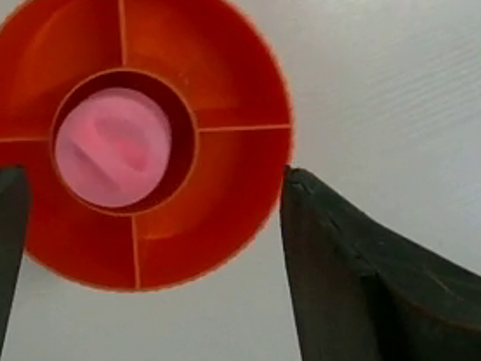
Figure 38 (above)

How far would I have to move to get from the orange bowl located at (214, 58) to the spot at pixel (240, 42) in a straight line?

The straight-line distance between the orange bowl located at (214, 58) and the spot at pixel (240, 42) is 0.023 m.

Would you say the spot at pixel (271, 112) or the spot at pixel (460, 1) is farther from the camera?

In terms of distance to the camera, between the spot at pixel (271, 112) and the spot at pixel (460, 1) the larger belongs to the spot at pixel (460, 1).

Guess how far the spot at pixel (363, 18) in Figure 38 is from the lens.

The camera sees the spot at pixel (363, 18) in Figure 38 at a depth of 0.392 m.

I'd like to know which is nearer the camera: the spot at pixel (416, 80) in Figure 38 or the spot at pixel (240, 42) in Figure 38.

Measured from the camera, the closer of the spot at pixel (416, 80) in Figure 38 and the spot at pixel (240, 42) in Figure 38 is the spot at pixel (240, 42) in Figure 38.

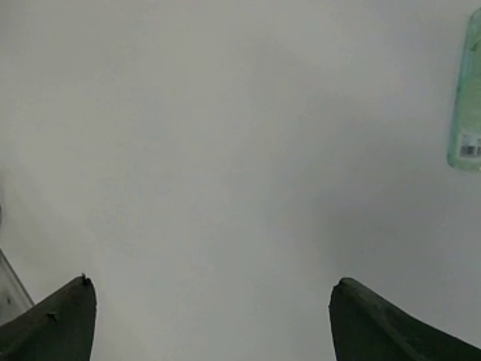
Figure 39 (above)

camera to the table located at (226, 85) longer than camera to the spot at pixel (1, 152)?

no

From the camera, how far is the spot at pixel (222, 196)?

The estimated depth of the spot at pixel (222, 196) from the camera is 0.383 m.

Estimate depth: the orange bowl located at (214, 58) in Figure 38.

The orange bowl located at (214, 58) in Figure 38 has a depth from the camera of 0.331 m.

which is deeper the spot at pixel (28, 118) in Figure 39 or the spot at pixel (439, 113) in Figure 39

From the camera's viewpoint, the farther of the spot at pixel (28, 118) in Figure 39 and the spot at pixel (439, 113) in Figure 39 is the spot at pixel (28, 118) in Figure 39.

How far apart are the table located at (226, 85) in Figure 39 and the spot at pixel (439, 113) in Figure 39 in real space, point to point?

The table located at (226, 85) in Figure 39 and the spot at pixel (439, 113) in Figure 39 are 0.150 m apart.

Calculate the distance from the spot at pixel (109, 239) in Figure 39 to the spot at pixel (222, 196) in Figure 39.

In the real scene, the spot at pixel (109, 239) in Figure 39 and the spot at pixel (222, 196) in Figure 39 are separated by 0.130 m, point to point.

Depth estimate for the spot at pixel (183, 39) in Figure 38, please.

The distance from the camera to the spot at pixel (183, 39) in Figure 38 is 0.326 m.

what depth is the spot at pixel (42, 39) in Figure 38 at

The spot at pixel (42, 39) in Figure 38 is at a depth of 0.309 m.

